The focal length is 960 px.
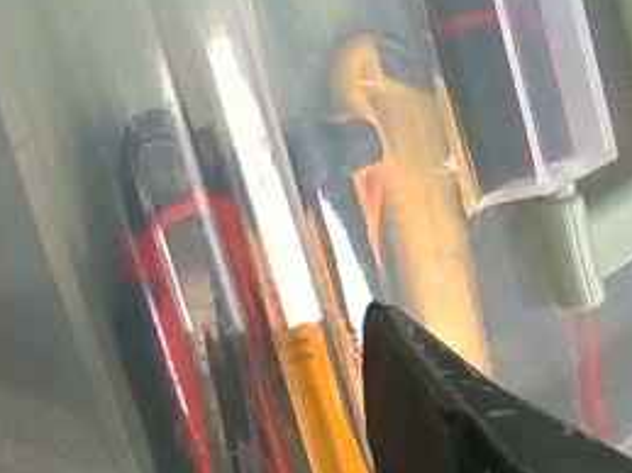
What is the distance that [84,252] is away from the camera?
4.77 inches

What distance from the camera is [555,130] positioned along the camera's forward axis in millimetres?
175

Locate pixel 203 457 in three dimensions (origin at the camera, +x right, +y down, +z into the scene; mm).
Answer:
(-15, 30, 129)

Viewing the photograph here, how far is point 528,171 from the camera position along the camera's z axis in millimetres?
175

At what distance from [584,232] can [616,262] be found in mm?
12

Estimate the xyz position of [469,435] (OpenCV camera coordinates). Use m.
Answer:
(0.015, 0.020, 0.098)

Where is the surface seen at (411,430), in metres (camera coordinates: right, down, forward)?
(0.011, 0.023, 0.117)

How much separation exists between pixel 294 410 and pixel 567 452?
4.6 centimetres

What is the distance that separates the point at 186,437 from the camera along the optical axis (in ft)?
0.418

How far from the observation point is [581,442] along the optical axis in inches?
3.81

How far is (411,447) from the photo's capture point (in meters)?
0.117

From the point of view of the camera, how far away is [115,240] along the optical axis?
0.122 metres

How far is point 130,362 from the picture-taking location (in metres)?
0.123

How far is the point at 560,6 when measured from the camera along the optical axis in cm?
17.5
